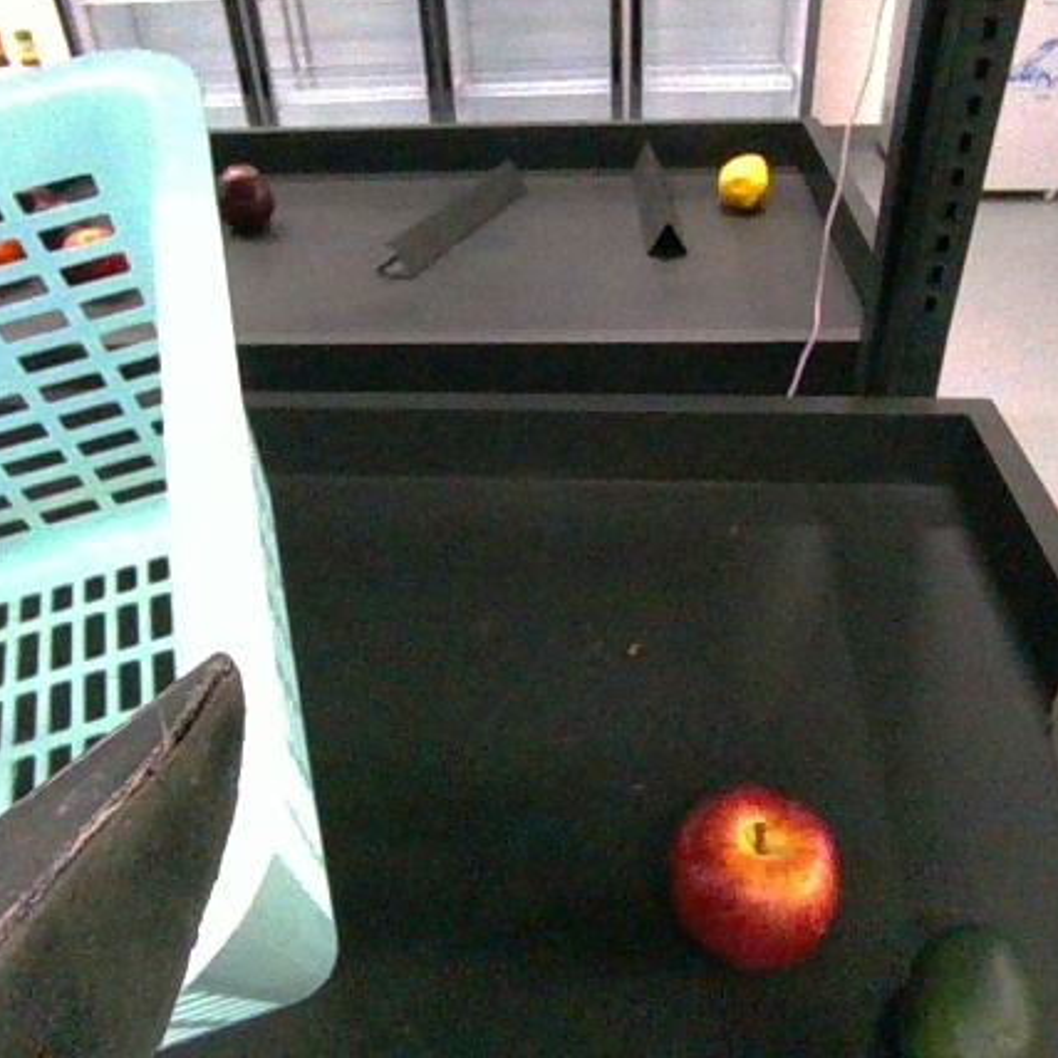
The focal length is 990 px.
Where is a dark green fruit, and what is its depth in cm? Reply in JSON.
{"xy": [970, 997], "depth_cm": 42.7}
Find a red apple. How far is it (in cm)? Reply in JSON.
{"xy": [754, 873], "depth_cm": 46.6}
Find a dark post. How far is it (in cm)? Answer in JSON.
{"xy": [952, 117], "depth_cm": 68.9}
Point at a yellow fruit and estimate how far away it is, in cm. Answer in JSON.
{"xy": [742, 182], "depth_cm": 134.9}
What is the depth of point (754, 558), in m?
0.751
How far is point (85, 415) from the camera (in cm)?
38.6
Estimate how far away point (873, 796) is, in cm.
56.5
